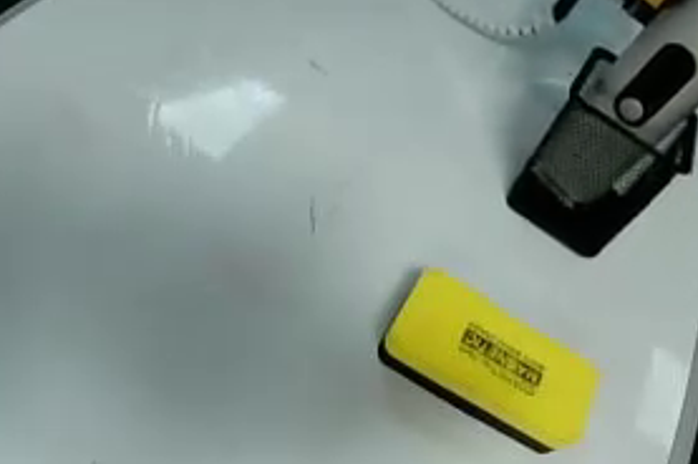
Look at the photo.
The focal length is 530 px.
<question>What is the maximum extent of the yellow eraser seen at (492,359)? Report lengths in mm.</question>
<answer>117</answer>
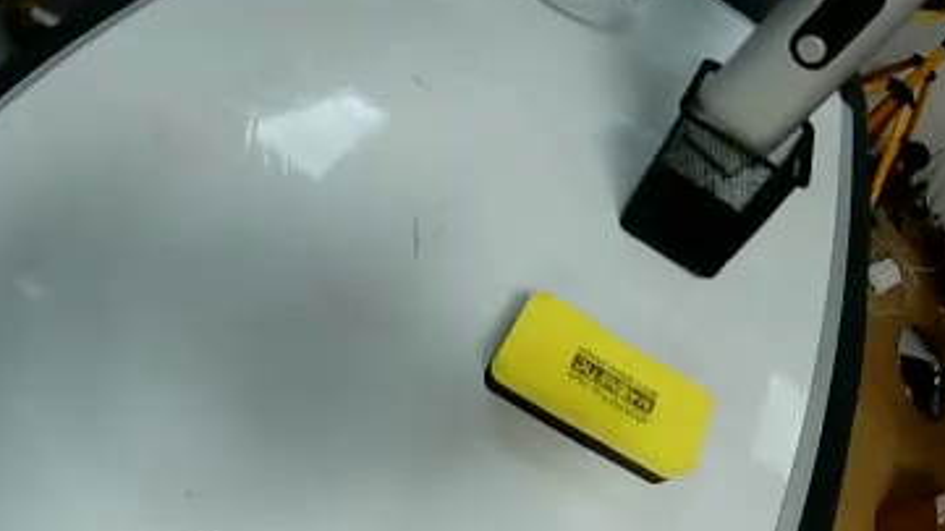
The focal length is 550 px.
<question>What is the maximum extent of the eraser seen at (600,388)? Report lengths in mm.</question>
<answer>119</answer>
